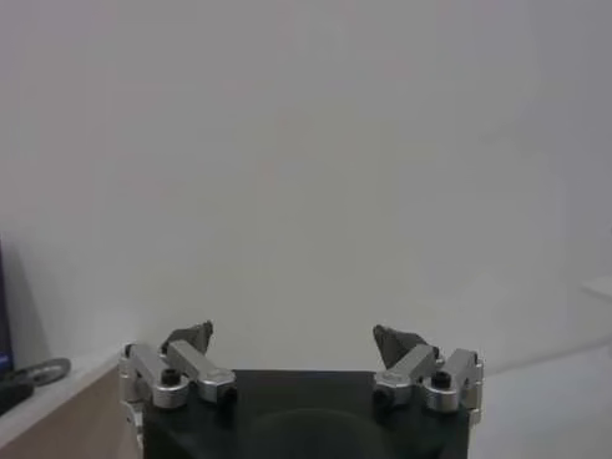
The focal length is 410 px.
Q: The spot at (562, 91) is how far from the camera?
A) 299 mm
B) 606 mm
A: B
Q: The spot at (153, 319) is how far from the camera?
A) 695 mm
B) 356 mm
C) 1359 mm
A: A
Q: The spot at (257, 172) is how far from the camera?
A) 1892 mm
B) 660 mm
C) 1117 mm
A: B
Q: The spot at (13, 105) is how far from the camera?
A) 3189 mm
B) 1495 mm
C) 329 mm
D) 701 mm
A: D
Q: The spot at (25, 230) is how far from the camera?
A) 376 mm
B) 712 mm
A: B
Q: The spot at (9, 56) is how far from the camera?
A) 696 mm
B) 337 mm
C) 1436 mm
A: A
